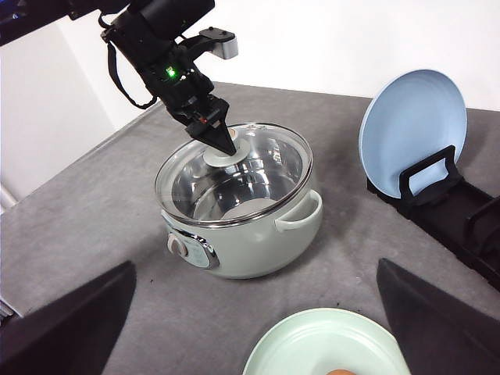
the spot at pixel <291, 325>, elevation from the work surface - 1.8 cm
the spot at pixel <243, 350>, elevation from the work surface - 0.0 cm
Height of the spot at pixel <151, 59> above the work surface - 32.5 cm
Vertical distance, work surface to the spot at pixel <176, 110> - 25.8 cm
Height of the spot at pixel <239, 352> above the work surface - 0.0 cm
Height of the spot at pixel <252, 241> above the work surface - 10.0 cm
